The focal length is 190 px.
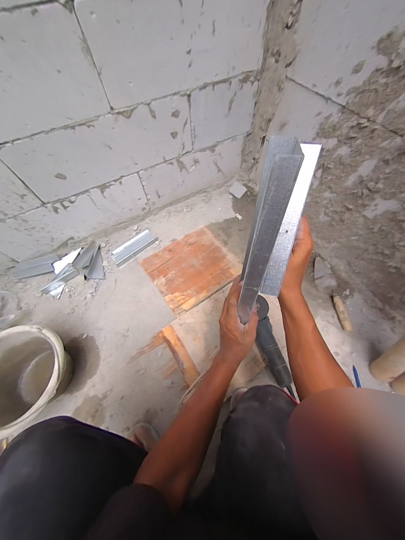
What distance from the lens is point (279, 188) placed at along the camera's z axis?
207 millimetres

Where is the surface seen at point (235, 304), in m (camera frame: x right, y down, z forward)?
(0.066, 0.070, 0.383)

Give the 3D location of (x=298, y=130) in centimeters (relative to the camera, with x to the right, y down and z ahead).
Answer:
(34.3, -50.1, 69.0)

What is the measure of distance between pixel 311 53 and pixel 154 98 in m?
0.478

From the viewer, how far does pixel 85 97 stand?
534 mm

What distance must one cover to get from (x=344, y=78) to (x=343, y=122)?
0.099 m

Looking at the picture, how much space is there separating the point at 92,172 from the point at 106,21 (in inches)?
14.72

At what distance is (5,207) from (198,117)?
0.741 meters

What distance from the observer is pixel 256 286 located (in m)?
0.324

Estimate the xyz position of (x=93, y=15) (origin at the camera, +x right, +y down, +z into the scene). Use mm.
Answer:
(-247, -579, 438)

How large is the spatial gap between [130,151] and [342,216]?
79.5 cm

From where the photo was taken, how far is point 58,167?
0.621 meters

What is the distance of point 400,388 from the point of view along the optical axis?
58.4 cm

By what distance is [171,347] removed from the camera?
68.2cm

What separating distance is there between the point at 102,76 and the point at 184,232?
0.576 metres

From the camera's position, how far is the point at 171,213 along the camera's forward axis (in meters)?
0.981

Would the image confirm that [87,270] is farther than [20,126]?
Yes

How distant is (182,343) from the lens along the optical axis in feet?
2.222

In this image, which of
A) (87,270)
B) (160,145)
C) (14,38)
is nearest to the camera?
(14,38)

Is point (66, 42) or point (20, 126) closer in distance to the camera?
point (66, 42)

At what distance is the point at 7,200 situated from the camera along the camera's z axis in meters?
0.626

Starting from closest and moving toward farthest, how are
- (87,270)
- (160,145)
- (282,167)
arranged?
(282,167) → (160,145) → (87,270)

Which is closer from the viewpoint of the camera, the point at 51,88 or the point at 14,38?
the point at 14,38
